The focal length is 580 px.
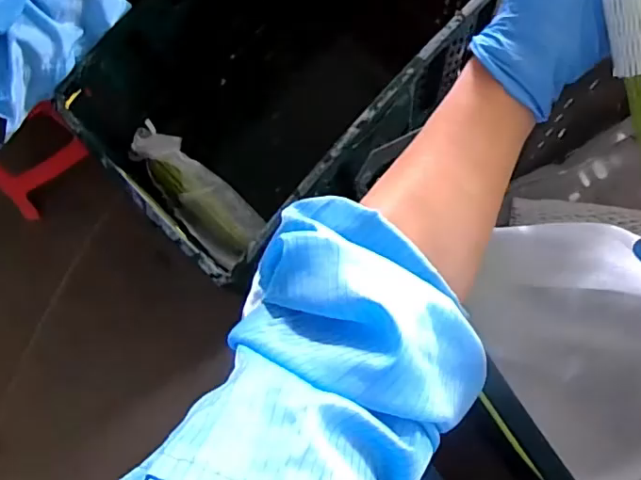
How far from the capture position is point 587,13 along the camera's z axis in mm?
316

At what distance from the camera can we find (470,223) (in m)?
0.314

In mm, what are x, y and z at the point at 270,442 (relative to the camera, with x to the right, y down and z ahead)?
(-24, 78, 221)

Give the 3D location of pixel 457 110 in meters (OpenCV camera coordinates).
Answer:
(0.079, -0.076, 0.328)

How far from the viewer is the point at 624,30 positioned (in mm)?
300

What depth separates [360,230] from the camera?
0.989 feet

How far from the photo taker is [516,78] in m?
0.321

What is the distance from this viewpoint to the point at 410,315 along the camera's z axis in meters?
0.263

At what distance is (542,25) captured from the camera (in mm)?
311

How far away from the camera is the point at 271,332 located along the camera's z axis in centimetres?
29.3

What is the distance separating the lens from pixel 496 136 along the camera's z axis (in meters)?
0.320

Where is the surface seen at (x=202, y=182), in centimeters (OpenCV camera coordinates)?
(-20.8, -9.2, 99.0)
